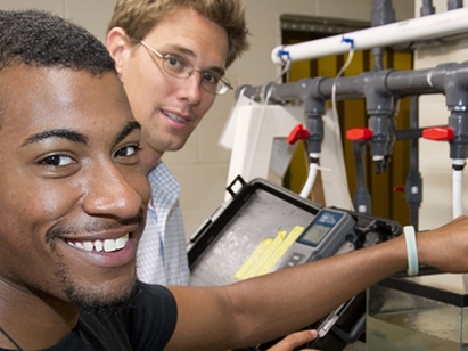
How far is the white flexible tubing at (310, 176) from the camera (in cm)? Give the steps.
Edges: (316, 156), (305, 198)
Real span ≈ 9.0 cm
Span in pixels = √((316 − 305)² + (198 − 156)²) = 43 px
Focal length ≈ 700 px
Distance = focal length × real span / span in pixels = 700 × 9.0 / 43 = 146.5 cm
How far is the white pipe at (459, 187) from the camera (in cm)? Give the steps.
Edges: (458, 163), (457, 218)
Real span ≈ 8.7 cm
Span in pixels = √((458 − 457)² + (218 − 163)²) = 55 px
Distance = focal length × real span / span in pixels = 700 × 8.7 / 55 = 110.7 cm
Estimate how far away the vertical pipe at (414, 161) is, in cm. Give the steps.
Edges: (414, 96), (414, 225)
Real span ≈ 24.9 cm
Span in pixels = 225 − 96 = 129 px
Distance = focal length × real span / span in pixels = 700 × 24.9 / 129 = 135.1 cm
